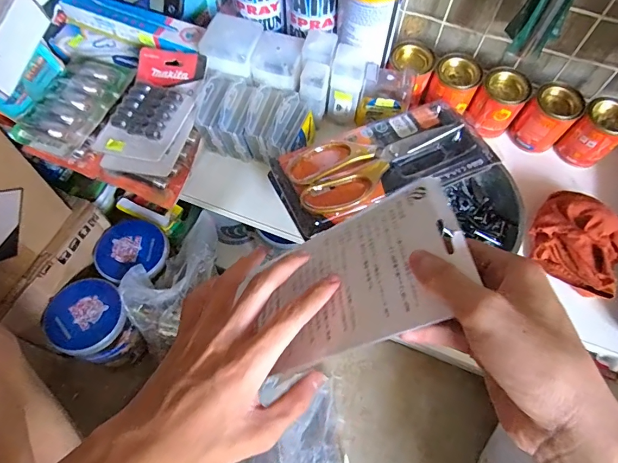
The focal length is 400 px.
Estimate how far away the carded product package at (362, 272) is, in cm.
30.0
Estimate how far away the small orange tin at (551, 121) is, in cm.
49.0
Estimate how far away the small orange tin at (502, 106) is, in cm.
49.4
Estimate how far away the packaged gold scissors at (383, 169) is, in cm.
43.4
